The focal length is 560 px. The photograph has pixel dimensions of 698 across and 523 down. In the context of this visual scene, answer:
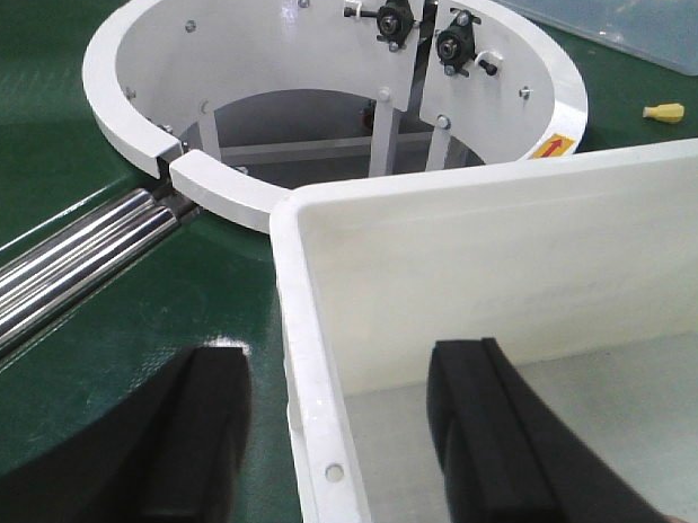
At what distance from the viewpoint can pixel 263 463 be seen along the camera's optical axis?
428 millimetres

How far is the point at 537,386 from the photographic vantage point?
0.472 metres

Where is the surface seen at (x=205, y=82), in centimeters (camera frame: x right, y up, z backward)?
(-24.9, 31.0, -95.3)

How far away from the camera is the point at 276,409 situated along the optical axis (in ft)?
1.495

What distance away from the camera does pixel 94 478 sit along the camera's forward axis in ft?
0.229

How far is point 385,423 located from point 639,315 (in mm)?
226

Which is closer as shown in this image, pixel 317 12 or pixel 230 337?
pixel 230 337

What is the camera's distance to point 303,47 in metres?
1.017

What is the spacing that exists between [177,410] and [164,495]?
1.8cm

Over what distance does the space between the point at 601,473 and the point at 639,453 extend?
16.71 inches

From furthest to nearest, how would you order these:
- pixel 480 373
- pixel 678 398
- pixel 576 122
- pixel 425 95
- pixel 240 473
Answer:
1. pixel 425 95
2. pixel 576 122
3. pixel 678 398
4. pixel 240 473
5. pixel 480 373

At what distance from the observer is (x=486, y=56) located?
856 mm

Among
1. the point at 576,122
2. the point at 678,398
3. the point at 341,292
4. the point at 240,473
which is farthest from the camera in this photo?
the point at 576,122

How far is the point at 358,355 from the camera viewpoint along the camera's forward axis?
413 millimetres

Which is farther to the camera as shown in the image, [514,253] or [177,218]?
[177,218]

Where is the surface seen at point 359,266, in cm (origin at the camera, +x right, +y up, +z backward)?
(0.6, -0.3, -33.9)

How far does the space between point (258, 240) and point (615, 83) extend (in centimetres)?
56.4

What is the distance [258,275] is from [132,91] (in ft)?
1.212

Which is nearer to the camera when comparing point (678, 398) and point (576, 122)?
point (678, 398)

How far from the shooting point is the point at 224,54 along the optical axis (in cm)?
95.8

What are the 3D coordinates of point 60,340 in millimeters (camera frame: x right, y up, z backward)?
(-251, -69, -487)

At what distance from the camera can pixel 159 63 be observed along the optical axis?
845mm

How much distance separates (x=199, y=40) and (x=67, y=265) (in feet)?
1.740
